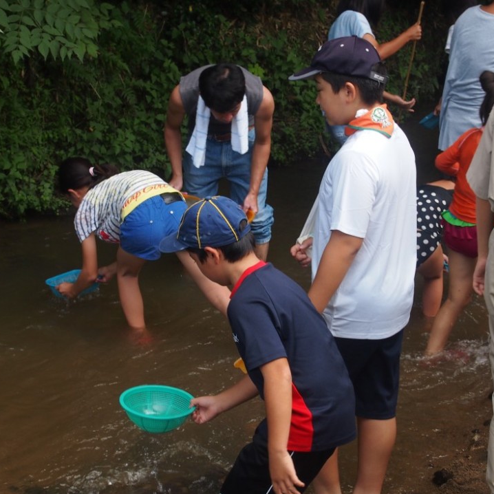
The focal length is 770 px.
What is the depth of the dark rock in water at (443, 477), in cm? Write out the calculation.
Edge pixels: (432, 482), (451, 471)
Actual size ~ 10.0 cm
Apparent size = sqrt((451 - 432)**2 + (482 - 471)**2) = 22 px
Distance = focal length * actual size / apparent size = 770 * 10.0 / 22 = 350.0 cm
